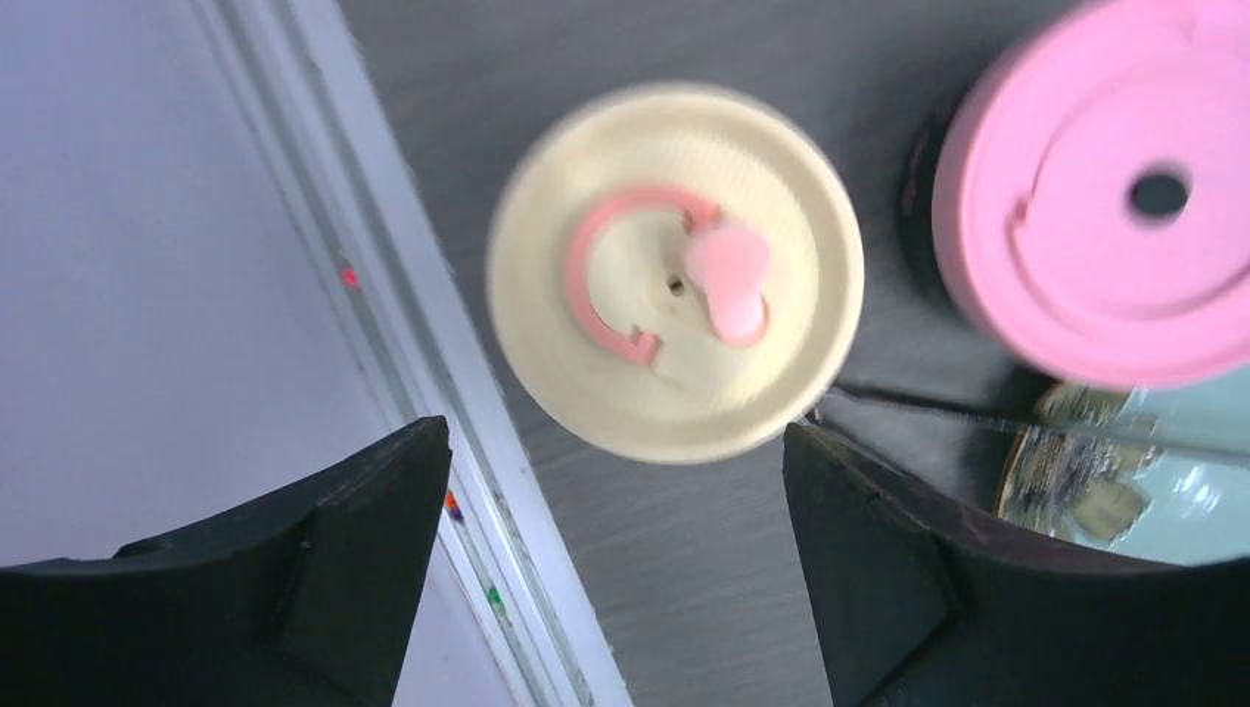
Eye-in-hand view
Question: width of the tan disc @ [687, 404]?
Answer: 11.4 cm

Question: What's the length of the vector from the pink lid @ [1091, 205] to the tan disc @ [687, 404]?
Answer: 13.8 cm

